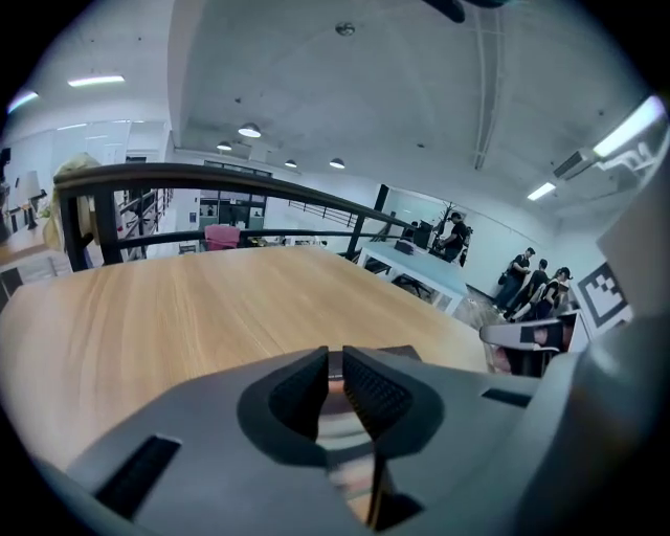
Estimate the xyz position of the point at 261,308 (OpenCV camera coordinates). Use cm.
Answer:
(-14.3, 7.7, 28.9)

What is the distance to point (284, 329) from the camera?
0.260 meters

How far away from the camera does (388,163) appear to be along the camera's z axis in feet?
14.222

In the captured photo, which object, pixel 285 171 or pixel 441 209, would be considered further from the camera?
pixel 285 171

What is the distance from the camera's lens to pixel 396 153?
4.101m

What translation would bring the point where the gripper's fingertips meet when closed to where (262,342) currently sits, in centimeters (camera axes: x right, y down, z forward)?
(-12.0, 6.2, 11.1)

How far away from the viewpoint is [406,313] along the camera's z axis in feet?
1.356

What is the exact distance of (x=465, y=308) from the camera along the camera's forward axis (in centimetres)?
251.3

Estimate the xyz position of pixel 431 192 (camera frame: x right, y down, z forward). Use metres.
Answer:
(2.847, -2.250, 3.917)

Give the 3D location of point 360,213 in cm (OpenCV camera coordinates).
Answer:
(19.6, -41.7, 112.7)

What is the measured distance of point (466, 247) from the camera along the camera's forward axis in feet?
8.906

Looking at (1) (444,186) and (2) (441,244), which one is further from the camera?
(1) (444,186)

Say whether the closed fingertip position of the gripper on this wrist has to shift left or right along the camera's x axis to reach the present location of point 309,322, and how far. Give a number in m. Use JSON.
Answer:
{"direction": "left", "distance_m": 0.056}

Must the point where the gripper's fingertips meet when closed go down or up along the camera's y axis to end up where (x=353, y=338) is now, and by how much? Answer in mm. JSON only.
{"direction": "down", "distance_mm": 79}

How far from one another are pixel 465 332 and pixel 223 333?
2.010ft

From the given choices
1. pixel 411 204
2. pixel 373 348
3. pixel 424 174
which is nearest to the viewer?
pixel 373 348

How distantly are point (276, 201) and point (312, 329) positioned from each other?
794.0 centimetres

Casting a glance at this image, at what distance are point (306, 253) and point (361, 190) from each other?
5727 mm

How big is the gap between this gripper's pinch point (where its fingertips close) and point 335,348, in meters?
0.166

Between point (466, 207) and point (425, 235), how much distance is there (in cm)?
269.9

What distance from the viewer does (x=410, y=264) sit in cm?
104.6

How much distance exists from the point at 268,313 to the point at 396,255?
1053 mm

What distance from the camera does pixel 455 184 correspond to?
3.424 meters

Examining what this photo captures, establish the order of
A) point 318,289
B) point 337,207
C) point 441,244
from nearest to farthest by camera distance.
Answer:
point 318,289 → point 337,207 → point 441,244

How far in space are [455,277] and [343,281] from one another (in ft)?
3.525

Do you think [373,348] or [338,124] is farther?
[338,124]

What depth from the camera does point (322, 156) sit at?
17.218 ft
